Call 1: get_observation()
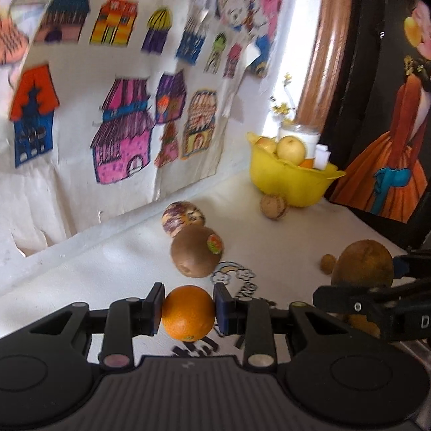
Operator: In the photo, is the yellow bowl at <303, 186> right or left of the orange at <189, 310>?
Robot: right
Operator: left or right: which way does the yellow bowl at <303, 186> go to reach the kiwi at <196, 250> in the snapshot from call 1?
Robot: left
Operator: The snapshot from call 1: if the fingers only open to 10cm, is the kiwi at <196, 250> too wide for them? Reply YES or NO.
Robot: NO
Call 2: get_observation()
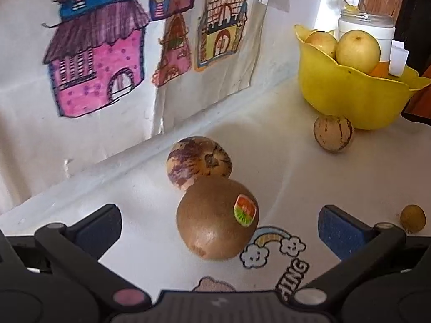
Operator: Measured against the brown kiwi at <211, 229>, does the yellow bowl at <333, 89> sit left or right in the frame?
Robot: right
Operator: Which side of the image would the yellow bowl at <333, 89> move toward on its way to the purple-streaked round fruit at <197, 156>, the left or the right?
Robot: left
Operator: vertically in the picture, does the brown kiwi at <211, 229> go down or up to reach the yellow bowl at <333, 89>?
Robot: up
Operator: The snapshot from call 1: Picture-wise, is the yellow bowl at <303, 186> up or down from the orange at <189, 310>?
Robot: up
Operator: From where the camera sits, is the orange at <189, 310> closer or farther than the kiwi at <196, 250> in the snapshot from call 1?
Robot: closer
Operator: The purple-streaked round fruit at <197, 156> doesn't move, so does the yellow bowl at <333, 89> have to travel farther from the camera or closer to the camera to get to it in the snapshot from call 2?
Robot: closer
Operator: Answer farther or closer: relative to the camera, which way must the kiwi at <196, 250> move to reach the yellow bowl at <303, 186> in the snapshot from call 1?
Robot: farther
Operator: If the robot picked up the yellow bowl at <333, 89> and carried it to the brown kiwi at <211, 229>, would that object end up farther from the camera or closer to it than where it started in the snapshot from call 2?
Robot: closer
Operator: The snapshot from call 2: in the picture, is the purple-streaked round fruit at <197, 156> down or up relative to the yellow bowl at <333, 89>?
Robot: down
